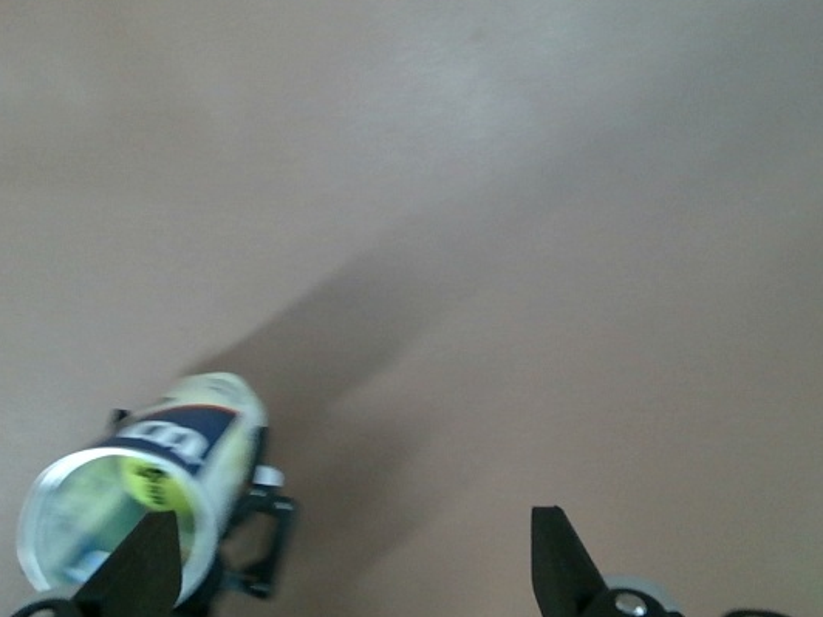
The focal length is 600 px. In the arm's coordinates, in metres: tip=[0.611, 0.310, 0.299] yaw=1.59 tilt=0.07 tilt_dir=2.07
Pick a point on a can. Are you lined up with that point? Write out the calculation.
Can: at (181, 453)
Where the gripper would land: (355, 345)
Error right in the image ≈ -0.083 m
Error up in the image ≈ -0.021 m
Image right, in the arm's axes = (cos(yaw), sin(yaw)) = (cos(1.59), sin(1.59)) = (-0.019, 1.000)
Image up, in the arm's axes = (-sin(yaw), cos(yaw)) = (-1.000, -0.019)
Move = error right × image right + error up × image up = -0.083 × (-0.019, 1.000) + (-0.021) × (-1.000, -0.019) = (0.023, -0.083) m
Target = tip + move = (0.611, 0.310) + (0.023, -0.083) = (0.634, 0.227) m
Distance to move = √(0.023² + (-0.083)²) = 0.086 m
Lined up (within 0.02 m)? 0.086 ≥ 0.02, so no
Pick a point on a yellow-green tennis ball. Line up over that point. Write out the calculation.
Yellow-green tennis ball: at (153, 487)
Where the gripper would land: (355, 345)
Error right in the image ≈ -0.107 m
Error up in the image ≈ -0.048 m
Image right, in the arm's axes = (cos(yaw), sin(yaw)) = (cos(1.59), sin(1.59)) = (-0.019, 1.000)
Image up, in the arm's axes = (-sin(yaw), cos(yaw)) = (-1.000, -0.019)
Move = error right × image right + error up × image up = -0.107 × (-0.019, 1.000) + (-0.048) × (-1.000, -0.019) = (0.050, -0.106) m
Target = tip + move = (0.611, 0.310) + (0.050, -0.106) = (0.661, 0.204) m
Distance to move = √(0.050² + (-0.106)²) = 0.117 m
Lined up already (within 0.02 m)? 0.117 ≥ 0.02, so no
